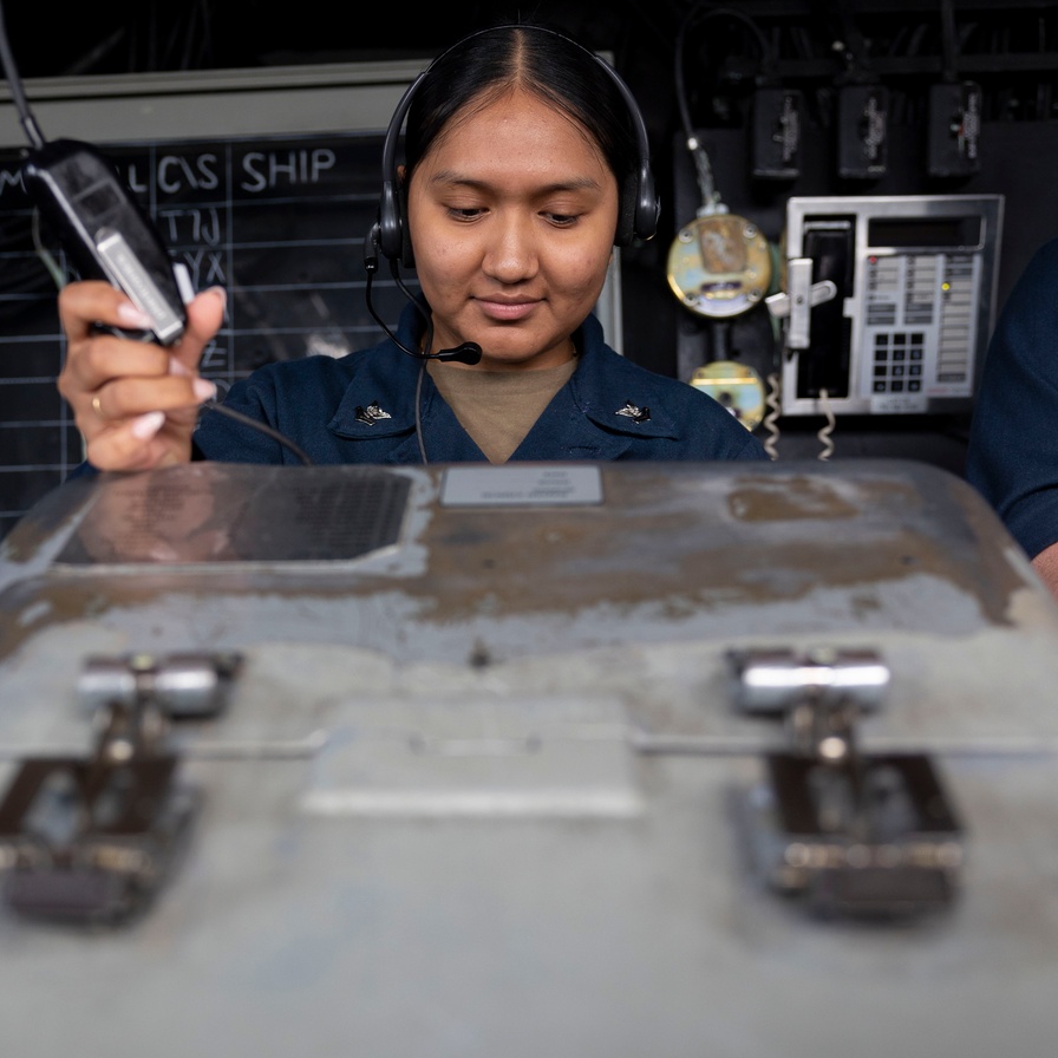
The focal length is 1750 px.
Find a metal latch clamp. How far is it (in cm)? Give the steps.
Location: (844, 794)
Endpoints: (774, 652), (905, 918)
Span in pixels = sqrt((905 - 774)^2 + (918 - 652)^2) = 297 px
Real span ≈ 11.1 cm
Distance from the camera = focal length * real span / span in pixels = 1750 * 11.1 / 297 = 65.4 cm
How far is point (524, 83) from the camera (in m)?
1.193
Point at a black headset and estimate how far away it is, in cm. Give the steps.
Location: (628, 196)
Endpoints: (384, 175), (646, 150)
Span in pixels = sqrt((646 - 384)^2 + (175 - 150)^2) = 263 px
Real span ≈ 18.8 cm
Distance from the camera = focal length * real span / span in pixels = 1750 * 18.8 / 263 = 125.1 cm
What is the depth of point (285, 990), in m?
0.639
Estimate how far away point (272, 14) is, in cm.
223.0
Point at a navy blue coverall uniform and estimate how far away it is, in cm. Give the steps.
Location: (386, 411)
Endpoints: (206, 411), (757, 443)
Span in pixels = sqrt((757 - 206)^2 + (443 - 411)^2) = 552 px
Real span ≈ 40.7 cm
Distance from the camera = focal length * real span / span in pixels = 1750 * 40.7 / 552 = 129.0 cm
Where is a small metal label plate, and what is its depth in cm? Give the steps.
Location: (522, 485)
Endpoints: (443, 485), (601, 483)
Span in pixels = sqrt((601 - 443)^2 + (485 - 483)^2) = 158 px
Real span ≈ 7.6 cm
Distance from the camera = focal length * real span / span in pixels = 1750 * 7.6 / 158 = 84.2 cm
